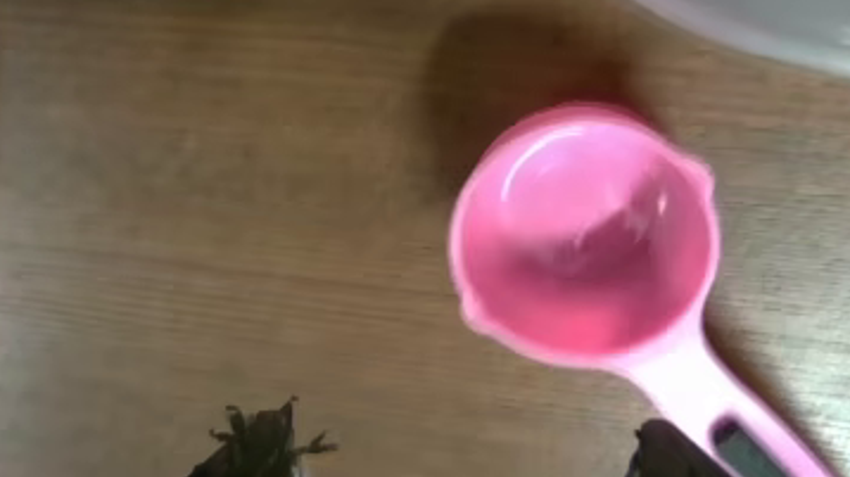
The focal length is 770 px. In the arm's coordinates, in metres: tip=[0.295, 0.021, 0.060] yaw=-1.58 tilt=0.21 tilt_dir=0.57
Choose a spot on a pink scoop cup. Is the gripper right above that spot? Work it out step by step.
Pink scoop cup: at (585, 224)
Spot straight below the gripper: (504, 286)
Offset right in the image ≈ 0.015 m
Offset up in the image ≈ 0.008 m
Image right, in the arm's axes = (cos(yaw), sin(yaw)) = (cos(-1.58), sin(-1.58)) = (-0.009, -1.000)
Image up, in the arm's axes = (-sin(yaw), cos(yaw)) = (1.000, -0.009)
Move = offset right × image right + offset up × image up = 0.015 × (-0.009, -1.000) + 0.008 × (1.000, -0.009) = (0.008, -0.015) m
Target = tip + move = (0.295, 0.021) + (0.008, -0.015) = (0.303, 0.006) m
Distance to move = √(0.008² + (-0.015)²) = 0.017 m
Lined up (within 0.02 m)? 0.017 < 0.02, so yes
